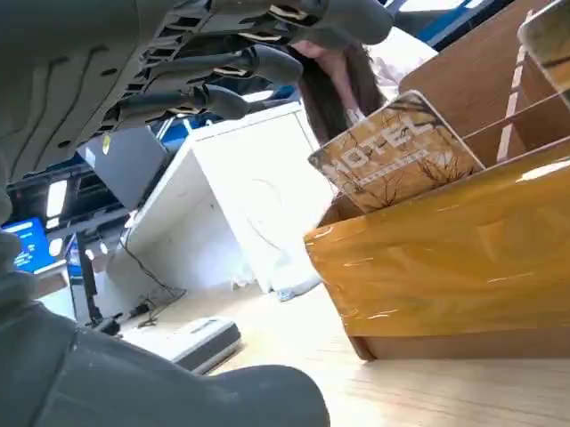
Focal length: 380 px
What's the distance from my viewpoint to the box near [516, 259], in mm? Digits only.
121
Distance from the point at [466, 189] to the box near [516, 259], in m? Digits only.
0.027
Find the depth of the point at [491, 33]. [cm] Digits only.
22.8
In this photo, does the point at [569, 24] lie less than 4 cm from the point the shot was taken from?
no
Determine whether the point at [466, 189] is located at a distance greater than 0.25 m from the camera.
no
